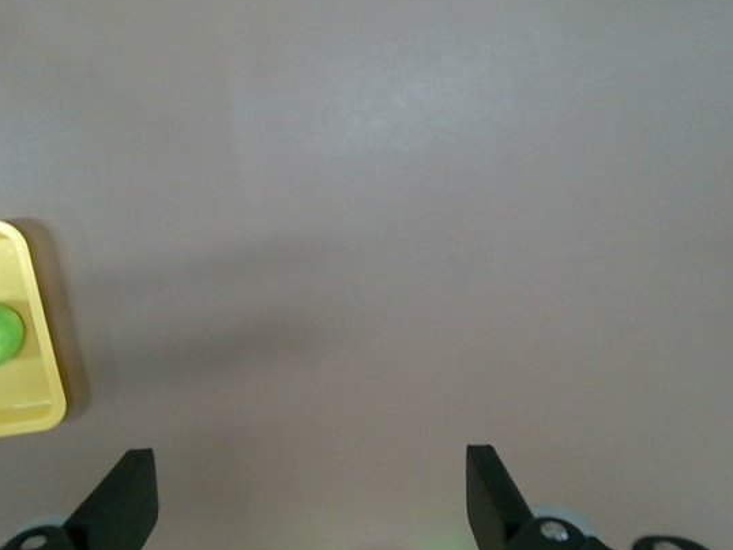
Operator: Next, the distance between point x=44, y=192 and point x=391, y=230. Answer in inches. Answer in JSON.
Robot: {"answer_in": 16.6}
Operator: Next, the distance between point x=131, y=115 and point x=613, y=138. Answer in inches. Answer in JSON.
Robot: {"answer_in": 22.8}
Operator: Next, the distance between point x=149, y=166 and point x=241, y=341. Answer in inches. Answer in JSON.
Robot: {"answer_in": 9.5}
